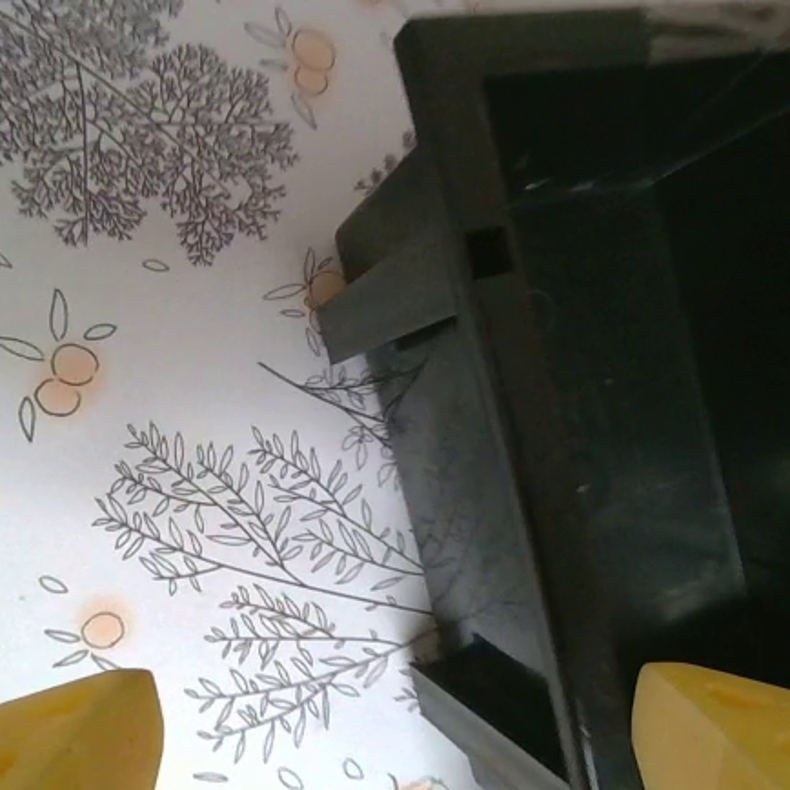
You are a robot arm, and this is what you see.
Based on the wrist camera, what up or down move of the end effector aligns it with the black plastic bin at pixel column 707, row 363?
0.005 m up
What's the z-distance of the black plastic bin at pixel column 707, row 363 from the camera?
Around 0.195 m
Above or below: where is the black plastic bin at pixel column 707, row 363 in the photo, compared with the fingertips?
Above
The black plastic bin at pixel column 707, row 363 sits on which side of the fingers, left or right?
Right
